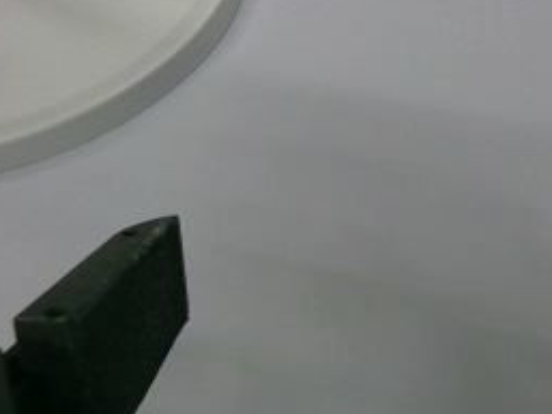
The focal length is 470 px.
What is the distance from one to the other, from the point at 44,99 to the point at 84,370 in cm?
12.5

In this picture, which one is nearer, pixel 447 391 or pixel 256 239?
pixel 447 391

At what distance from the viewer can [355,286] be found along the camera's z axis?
126 millimetres

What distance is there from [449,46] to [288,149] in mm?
76

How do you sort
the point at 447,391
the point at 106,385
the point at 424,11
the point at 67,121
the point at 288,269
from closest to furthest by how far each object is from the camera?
the point at 106,385 < the point at 447,391 < the point at 288,269 < the point at 67,121 < the point at 424,11

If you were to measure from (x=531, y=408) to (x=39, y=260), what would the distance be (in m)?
0.137

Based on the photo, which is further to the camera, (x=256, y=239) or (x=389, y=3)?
(x=389, y=3)

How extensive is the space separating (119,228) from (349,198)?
68 mm

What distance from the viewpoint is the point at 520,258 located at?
0.404 ft

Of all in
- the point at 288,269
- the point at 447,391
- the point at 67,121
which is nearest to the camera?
the point at 447,391

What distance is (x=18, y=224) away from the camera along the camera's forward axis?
0.148m

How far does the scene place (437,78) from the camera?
0.161m

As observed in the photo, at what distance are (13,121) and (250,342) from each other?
106 millimetres

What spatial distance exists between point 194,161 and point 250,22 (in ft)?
0.226

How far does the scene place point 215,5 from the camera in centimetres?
18.1

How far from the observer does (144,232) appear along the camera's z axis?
0.087 meters

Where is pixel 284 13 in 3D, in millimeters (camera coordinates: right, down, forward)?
(4, -77, 187)

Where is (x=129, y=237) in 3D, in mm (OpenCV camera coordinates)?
(-26, 5, 87)

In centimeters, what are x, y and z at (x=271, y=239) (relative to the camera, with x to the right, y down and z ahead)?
(-0.1, 0.9, 13.6)

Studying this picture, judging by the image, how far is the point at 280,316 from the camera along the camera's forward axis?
0.406 feet

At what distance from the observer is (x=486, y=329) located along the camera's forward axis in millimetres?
115

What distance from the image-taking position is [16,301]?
135mm

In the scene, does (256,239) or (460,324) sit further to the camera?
(256,239)
